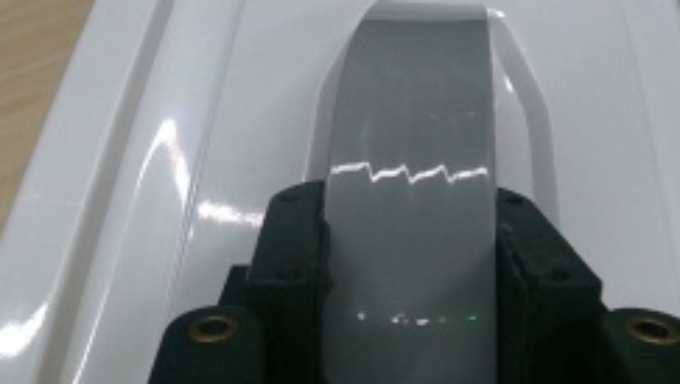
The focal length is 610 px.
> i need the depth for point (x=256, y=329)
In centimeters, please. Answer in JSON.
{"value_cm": 7.2}
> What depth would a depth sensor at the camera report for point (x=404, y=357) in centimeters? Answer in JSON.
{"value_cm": 8.7}
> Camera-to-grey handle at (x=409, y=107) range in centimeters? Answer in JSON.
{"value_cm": 10.4}
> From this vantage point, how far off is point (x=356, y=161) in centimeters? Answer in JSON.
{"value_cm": 9.7}
